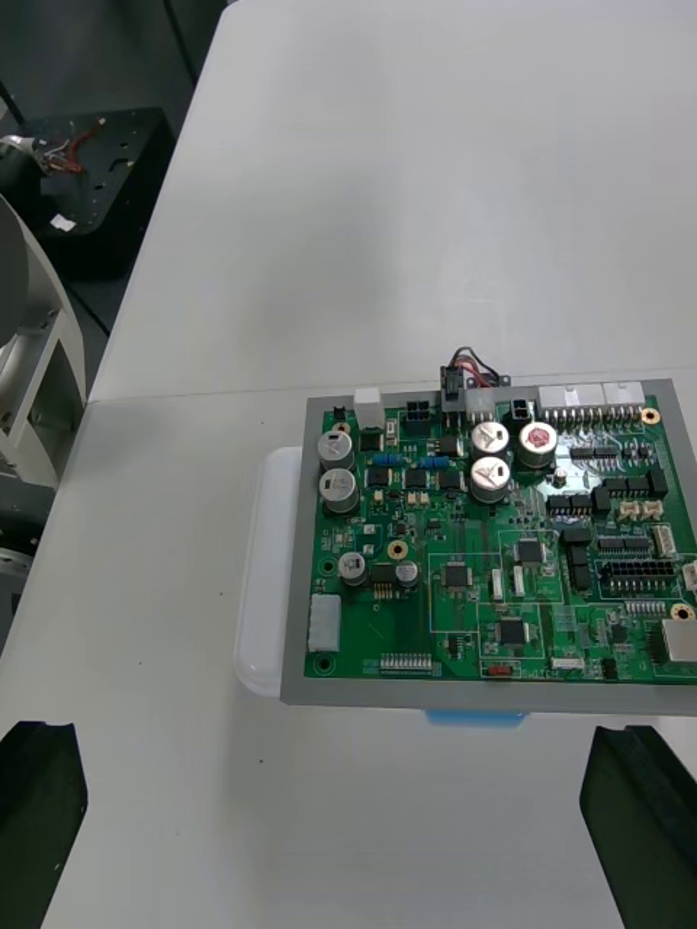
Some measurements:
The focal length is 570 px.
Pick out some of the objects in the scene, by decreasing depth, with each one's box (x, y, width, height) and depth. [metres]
1. green circuit board: [305, 398, 392, 287]; 0.246 m
2. gray rectangular tray: [280, 379, 417, 337]; 0.233 m

